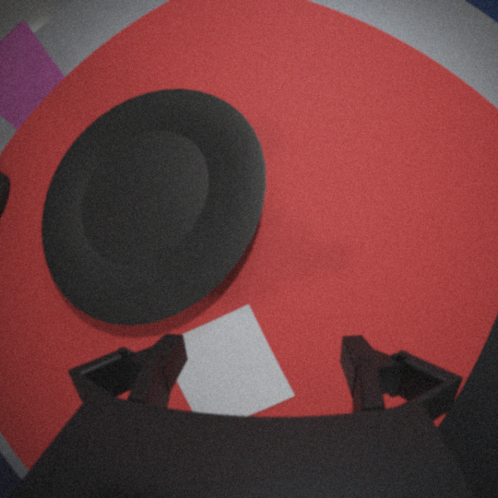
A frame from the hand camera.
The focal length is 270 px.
Query: how much up/down does the arm need to go, in the end effector's frame, to face the plate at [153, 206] straight on
Result: Jog 6.2 cm up.
Query: Is the plate right of the gripper or left of it?
Result: Left, no doubt.
Query: how much do i slide the jaws over and up or down so they're lined up on the tile
Result: Shift it 3.2 cm left and 6.7 cm down.
Query: Give the horizontal offset in the image from the fingertips to point [338, 254].
Result: I'd say 5.9 cm right.
